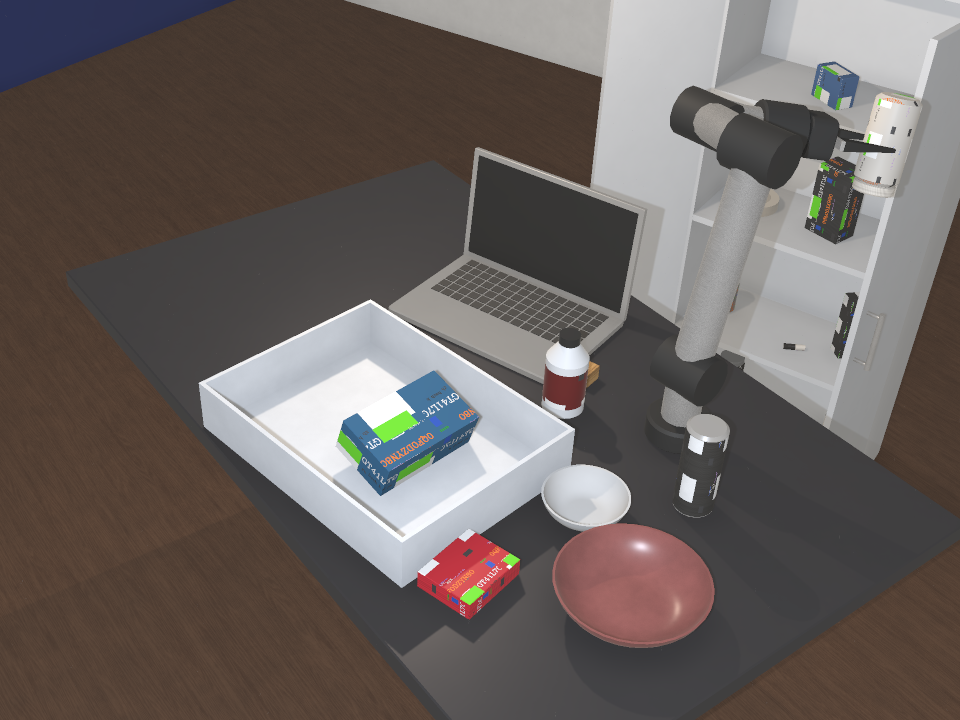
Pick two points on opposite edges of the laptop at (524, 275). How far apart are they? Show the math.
Physical size ≈ 30.0 cm
Opposite edges: (487, 357), (568, 180)
Size in pixels = √((568 - 487)² + (357 - 180)²) = 195 px
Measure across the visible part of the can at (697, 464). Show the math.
Physical size ≈ 5.2 cm
Opposite edges: (679, 461), (721, 469)
Size in pixels = √((721 - 679)² + (469 - 461)²) = 43 px
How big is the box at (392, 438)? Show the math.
Physical size ≈ 16.8 cm
Opposite edges: (352, 464), (459, 398)
Size in pixels = √((459 - 352)² + (464 - 398)²) = 126 px
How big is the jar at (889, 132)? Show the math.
Physical size ≈ 14.3 cm
Opposite edges: (871, 195), (901, 94)
Size in pixels = √((901 - 871)² + (195 - 94)²) = 105 px
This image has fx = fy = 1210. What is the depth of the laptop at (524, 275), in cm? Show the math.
Depth = focal length · physical size / size in pixels = 1210 · 30.0 / 195 = 186.2 cm
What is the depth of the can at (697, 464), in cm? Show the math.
Depth = focal length · physical size / size in pixels = 1210 · 5.2 / 43 = 146.3 cm
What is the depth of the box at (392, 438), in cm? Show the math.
Depth = focal length · physical size / size in pixels = 1210 · 16.8 / 126 = 161.3 cm
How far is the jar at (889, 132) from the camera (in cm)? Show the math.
Depth = focal length · physical size / size in pixels = 1210 · 14.3 / 105 = 164.8 cm
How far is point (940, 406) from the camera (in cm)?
323.1
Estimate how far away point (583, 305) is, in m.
1.896
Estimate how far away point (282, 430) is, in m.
1.636
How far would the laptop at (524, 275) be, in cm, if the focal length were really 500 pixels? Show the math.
Depth = focal length · physical size / size in pixels = 500 · 30.0 / 195 = 76.9 cm
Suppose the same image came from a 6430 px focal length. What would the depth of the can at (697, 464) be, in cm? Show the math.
Depth = focal length · physical size / size in pixels = 6430 · 5.2 / 43 = 777.6 cm
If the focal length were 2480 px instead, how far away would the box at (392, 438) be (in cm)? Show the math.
Depth = focal length · physical size / size in pixels = 2480 · 16.8 / 126 = 330.7 cm
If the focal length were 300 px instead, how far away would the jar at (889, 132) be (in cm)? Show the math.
Depth = focal length · physical size / size in pixels = 300 · 14.3 / 105 = 40.9 cm
